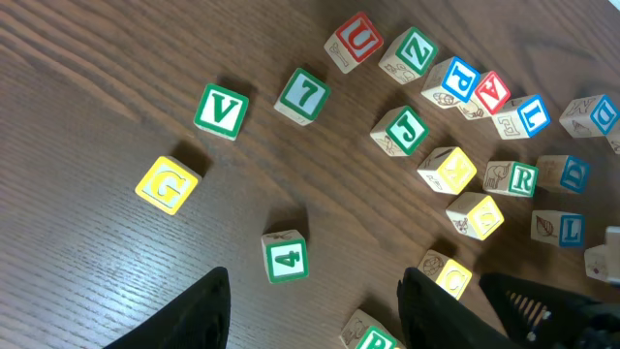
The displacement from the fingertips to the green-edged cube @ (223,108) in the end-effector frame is 61 millimeters left, 18 millimeters up and 144 millimeters forward.
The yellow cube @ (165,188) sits 152 millimeters from the gripper's fingertips.
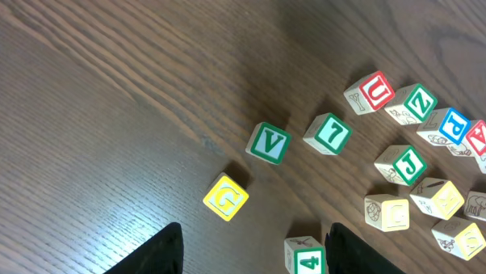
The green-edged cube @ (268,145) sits 145 millimeters from the gripper's fingertips.
